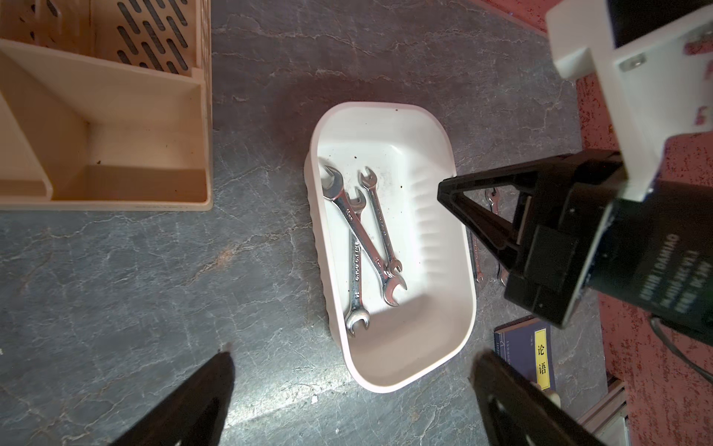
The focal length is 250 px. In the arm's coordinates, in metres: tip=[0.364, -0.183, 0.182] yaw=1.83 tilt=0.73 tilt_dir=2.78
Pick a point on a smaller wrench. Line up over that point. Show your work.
Smaller wrench: at (357, 314)
Going straight down, the gripper lands at: (274, 293)
Error right in the picture ≈ 0.086 m
Error up in the picture ≈ -0.027 m
Picture right, in the arm's axes = (cos(yaw), sin(yaw)) = (cos(1.83), sin(1.83)) = (-0.256, 0.967)
Picture up, in the arm's axes = (-sin(yaw), cos(yaw)) = (-0.967, -0.256)
Move = error right × picture right + error up × picture up = 0.086 × (-0.256, 0.967) + (-0.027) × (-0.967, -0.256) = (0.004, 0.090) m
Target = tip + move = (0.364, -0.183) + (0.004, 0.090) = (0.368, -0.093) m
Length of the move = √(0.004² + 0.090²) = 0.090 m
Already lined up (within 0.02 m)? 0.090 ≥ 0.02, so no
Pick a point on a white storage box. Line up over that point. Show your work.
White storage box: at (392, 138)
Going straight down, the gripper lands at: (274, 293)
Error right in the picture ≈ 0.129 m
Error up in the picture ≈ 0.164 m
Picture right, in the arm's axes = (cos(yaw), sin(yaw)) = (cos(1.83), sin(1.83)) = (-0.256, 0.967)
Picture up, in the arm's axes = (-sin(yaw), cos(yaw)) = (-0.967, -0.256)
Move = error right × picture right + error up × picture up = 0.129 × (-0.256, 0.967) + 0.164 × (-0.967, -0.256) = (-0.192, 0.083) m
Target = tip + move = (0.364, -0.183) + (-0.192, 0.083) = (0.172, -0.100) m
Length of the move = √((-0.192)² + 0.083²) = 0.209 m
Already lined up (within 0.02 m)? 0.209 ≥ 0.02, so no
